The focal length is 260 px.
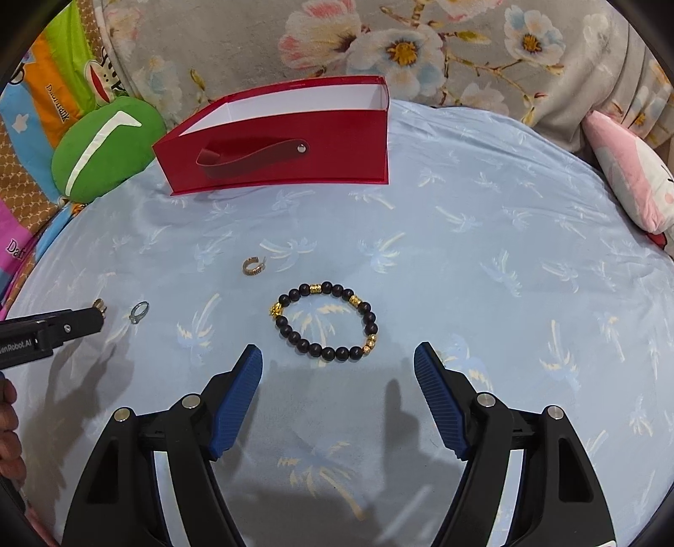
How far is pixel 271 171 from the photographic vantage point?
294 millimetres

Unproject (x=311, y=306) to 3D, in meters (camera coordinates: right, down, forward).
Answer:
(-0.019, 0.016, 0.179)

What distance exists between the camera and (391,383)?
13.9 centimetres

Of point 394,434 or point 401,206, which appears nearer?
point 394,434

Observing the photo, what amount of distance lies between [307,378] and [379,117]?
245 millimetres

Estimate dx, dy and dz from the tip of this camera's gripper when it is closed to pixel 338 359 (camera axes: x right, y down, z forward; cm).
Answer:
(-0.1, 0.8, 2.1)

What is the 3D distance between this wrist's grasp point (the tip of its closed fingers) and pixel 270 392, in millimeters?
50

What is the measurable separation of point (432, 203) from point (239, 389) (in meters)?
0.254

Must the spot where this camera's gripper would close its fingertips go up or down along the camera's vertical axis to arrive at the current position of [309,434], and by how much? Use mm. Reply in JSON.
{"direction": "down", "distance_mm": 44}

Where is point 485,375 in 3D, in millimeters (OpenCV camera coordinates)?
(90, 56, 135)

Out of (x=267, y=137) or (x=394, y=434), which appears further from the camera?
(x=267, y=137)

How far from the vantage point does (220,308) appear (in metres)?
0.181

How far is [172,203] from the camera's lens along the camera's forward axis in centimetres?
31.0

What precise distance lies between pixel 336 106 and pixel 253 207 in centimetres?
30.4

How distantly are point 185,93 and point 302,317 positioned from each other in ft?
2.207

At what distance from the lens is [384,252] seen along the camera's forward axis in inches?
8.28

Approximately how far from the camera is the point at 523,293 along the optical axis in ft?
0.567

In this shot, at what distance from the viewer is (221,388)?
76mm

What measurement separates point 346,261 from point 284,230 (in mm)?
74

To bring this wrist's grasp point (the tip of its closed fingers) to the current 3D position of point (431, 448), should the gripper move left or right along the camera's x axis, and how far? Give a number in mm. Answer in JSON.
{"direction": "right", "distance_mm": 48}

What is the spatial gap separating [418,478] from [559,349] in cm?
13.7

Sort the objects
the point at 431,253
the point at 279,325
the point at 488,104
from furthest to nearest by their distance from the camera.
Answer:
1. the point at 488,104
2. the point at 431,253
3. the point at 279,325

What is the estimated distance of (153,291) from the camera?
19.7 centimetres

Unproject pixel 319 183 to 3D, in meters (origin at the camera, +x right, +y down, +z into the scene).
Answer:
(-0.023, -0.119, 0.297)

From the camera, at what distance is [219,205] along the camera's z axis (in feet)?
0.934

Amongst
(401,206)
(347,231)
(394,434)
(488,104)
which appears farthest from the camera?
(488,104)
